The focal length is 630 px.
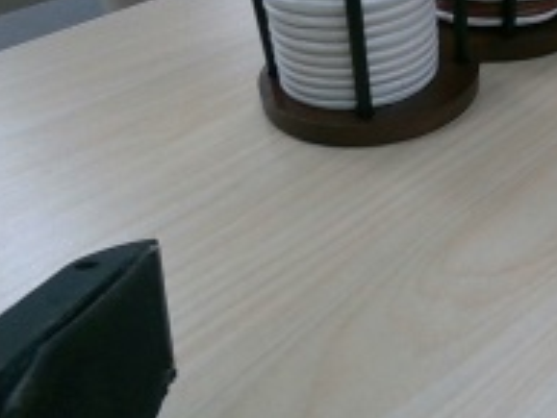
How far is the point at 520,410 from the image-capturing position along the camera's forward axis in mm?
159

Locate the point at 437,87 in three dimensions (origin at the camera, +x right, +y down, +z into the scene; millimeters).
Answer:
(72, -55, 277)

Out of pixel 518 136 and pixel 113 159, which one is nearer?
pixel 518 136

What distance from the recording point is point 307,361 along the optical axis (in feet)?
0.616

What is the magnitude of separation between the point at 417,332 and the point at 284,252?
0.061 meters

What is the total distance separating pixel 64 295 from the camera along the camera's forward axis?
8.0 cm

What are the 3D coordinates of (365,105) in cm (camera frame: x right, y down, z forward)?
(3.7, -4.4, 26.2)

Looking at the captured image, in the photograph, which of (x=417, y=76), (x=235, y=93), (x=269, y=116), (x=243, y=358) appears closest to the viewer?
(x=243, y=358)

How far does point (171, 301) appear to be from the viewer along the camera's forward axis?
0.720 ft

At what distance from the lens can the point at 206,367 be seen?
19.4cm

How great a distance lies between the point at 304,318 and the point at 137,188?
4.35 inches

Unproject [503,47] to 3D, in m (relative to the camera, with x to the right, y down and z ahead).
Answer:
(0.114, -0.083, 0.305)

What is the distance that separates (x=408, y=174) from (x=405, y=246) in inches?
1.71

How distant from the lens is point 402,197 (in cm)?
24.0

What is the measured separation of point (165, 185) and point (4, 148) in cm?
9.9

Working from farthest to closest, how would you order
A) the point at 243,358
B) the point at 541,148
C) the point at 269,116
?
1. the point at 269,116
2. the point at 541,148
3. the point at 243,358

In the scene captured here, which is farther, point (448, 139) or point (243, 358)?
point (448, 139)

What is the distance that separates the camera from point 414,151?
26.2 centimetres

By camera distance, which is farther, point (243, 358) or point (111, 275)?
point (243, 358)

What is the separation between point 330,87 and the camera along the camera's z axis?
0.887 ft

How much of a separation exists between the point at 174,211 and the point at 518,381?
14.9 centimetres

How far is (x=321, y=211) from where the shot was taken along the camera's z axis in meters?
0.242
